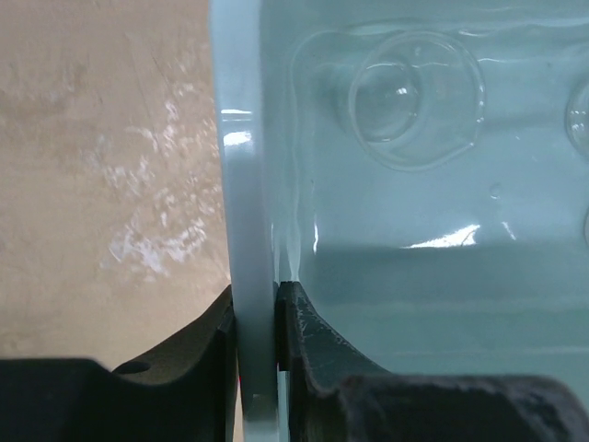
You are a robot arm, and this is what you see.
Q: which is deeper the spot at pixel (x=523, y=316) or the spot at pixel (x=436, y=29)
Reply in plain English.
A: The spot at pixel (x=523, y=316) lies farther out.
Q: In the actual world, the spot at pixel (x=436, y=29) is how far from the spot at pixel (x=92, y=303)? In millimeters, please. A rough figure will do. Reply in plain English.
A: About 285 millimetres apart.
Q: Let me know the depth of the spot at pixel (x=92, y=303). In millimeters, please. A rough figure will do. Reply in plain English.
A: Somewhere near 280 millimetres.
